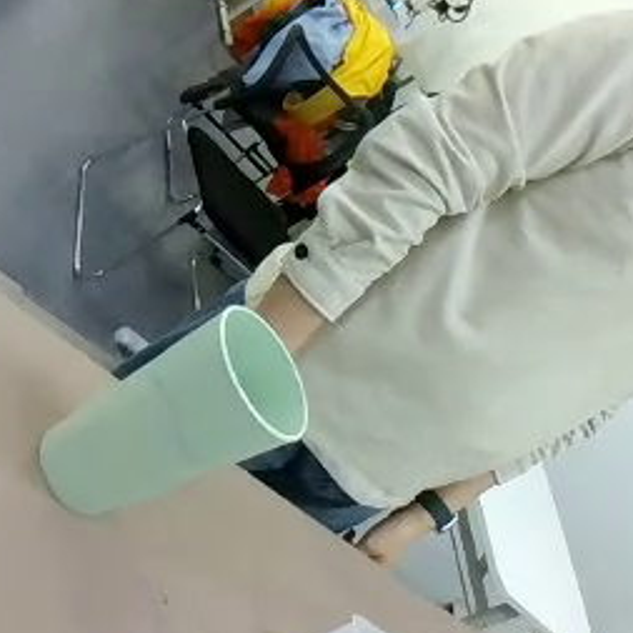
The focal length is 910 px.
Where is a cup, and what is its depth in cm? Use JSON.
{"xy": [171, 419], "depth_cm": 52.5}
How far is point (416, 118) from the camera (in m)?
0.785
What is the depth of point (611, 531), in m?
3.525
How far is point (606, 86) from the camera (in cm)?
71.1
